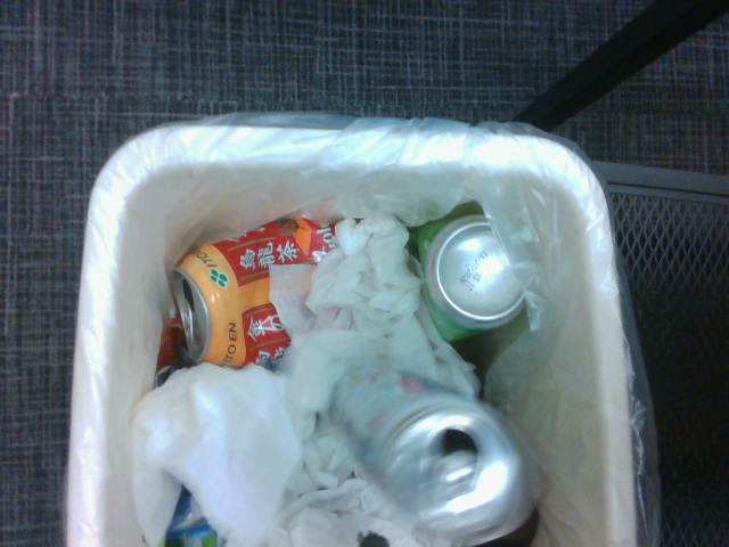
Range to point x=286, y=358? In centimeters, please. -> 36.8 cm
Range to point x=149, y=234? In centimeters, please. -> 31.0 cm
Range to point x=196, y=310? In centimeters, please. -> 37.3 cm
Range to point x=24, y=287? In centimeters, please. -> 66.7 cm
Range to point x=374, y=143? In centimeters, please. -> 28.9 cm
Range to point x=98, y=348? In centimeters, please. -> 27.5 cm
